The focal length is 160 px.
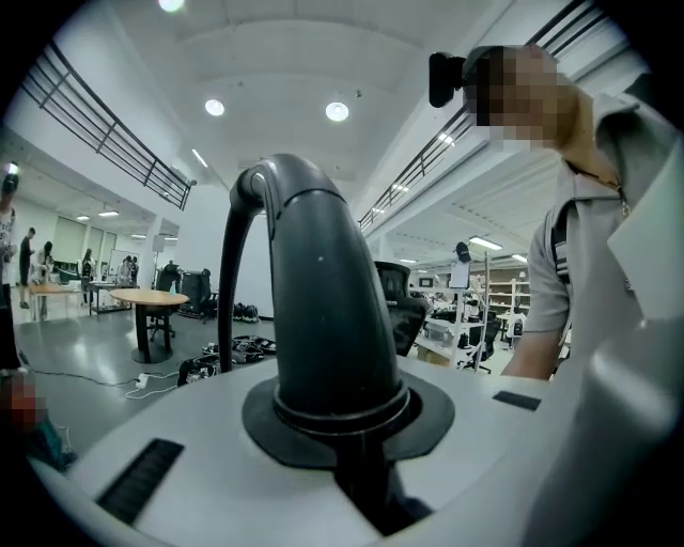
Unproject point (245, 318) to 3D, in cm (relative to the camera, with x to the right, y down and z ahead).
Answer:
(-228.8, 115.0, 341.8)

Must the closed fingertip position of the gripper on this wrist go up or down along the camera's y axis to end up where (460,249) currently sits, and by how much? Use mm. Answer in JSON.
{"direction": "up", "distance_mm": 301}

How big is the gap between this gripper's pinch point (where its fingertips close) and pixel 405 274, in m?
0.680

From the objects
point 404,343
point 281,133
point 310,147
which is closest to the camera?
point 404,343

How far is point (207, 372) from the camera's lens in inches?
45.09

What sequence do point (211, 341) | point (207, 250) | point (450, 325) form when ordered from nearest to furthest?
point (450, 325) < point (211, 341) < point (207, 250)

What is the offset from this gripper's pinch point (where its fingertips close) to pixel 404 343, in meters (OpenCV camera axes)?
(0.300, 0.306, 0.617)

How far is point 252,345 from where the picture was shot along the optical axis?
2.037 m

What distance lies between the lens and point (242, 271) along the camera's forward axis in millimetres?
3804

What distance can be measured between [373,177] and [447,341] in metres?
5.340

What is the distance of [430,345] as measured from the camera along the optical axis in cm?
202.0

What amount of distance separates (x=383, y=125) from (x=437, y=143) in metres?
2.516

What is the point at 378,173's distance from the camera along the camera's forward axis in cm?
489.8

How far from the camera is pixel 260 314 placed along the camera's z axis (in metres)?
3.835

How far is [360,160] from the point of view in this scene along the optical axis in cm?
566.7

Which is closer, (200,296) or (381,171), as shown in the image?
(200,296)

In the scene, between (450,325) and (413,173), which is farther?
(413,173)

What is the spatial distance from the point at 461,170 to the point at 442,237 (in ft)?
9.505

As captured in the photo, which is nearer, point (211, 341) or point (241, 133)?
point (211, 341)

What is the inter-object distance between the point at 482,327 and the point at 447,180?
2.052m

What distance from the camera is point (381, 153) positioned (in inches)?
167.18

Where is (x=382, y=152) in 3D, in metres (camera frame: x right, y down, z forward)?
(1.214, -3.586, 4.176)

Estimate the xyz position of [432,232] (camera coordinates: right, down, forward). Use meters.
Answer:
(2.337, -0.990, 3.810)

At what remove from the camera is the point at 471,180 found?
4.554ft

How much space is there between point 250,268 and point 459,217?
4.734 metres

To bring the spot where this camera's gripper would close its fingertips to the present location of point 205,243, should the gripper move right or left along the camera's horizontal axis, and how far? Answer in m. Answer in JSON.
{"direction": "left", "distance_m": 3.681}

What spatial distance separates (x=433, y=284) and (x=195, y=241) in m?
5.703
